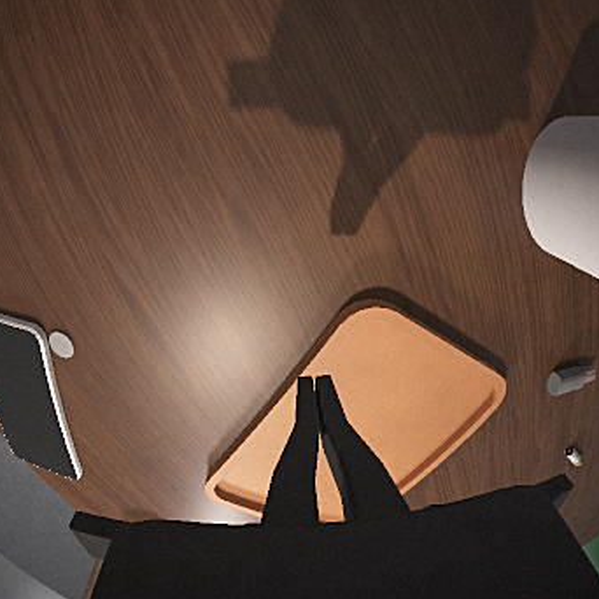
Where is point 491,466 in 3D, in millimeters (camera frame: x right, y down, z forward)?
(168, 152, 264)

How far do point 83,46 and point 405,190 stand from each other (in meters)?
0.180

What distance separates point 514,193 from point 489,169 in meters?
0.022

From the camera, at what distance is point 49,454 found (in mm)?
227

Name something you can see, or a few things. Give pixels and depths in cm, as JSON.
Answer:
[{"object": "coin", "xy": [62, 344], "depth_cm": 18.9}, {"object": "tray", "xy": [377, 398], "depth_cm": 21.2}, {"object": "plug", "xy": [570, 379], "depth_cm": 21.1}, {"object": "phone", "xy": [23, 389], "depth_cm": 19.8}]

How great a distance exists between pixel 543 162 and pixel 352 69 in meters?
0.109

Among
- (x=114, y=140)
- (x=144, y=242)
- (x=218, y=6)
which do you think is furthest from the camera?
(x=144, y=242)

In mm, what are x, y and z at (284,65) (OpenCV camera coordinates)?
(-6, -104, 137)

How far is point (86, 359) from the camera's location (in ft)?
0.646

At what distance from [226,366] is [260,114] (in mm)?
136

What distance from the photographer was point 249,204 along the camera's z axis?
0.535 ft

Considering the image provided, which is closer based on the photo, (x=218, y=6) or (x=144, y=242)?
(x=218, y=6)

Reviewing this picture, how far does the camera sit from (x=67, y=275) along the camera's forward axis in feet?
0.568

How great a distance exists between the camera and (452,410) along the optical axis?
22.3 cm

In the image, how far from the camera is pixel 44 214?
0.158 m

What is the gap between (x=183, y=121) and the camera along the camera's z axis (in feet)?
0.474

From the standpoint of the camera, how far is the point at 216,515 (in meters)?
0.268

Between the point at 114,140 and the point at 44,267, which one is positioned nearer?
the point at 114,140
